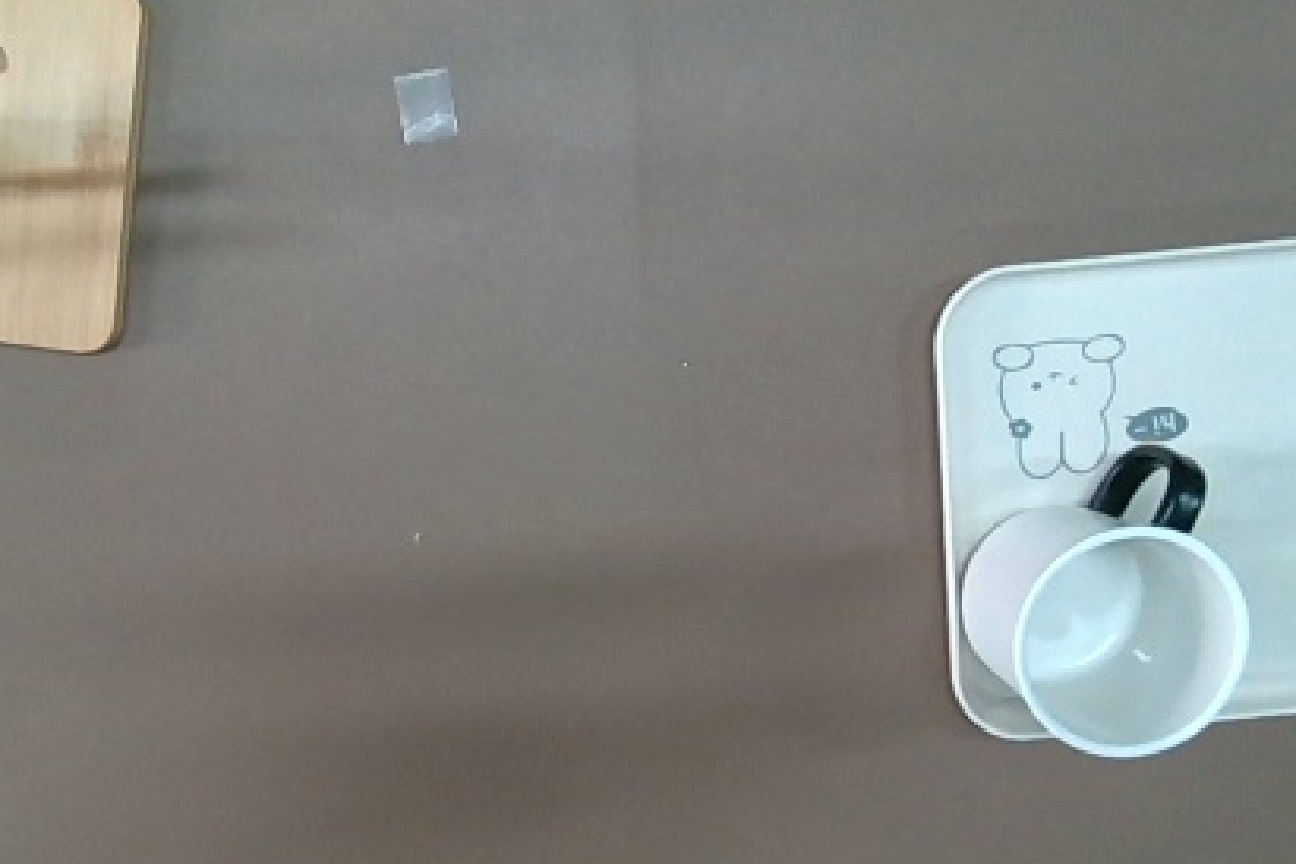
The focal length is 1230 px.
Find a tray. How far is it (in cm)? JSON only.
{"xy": [1266, 357], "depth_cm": 55.0}
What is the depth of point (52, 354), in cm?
55.3
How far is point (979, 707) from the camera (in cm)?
57.1
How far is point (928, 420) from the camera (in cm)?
55.6
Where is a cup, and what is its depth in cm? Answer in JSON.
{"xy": [1111, 622], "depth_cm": 57.0}
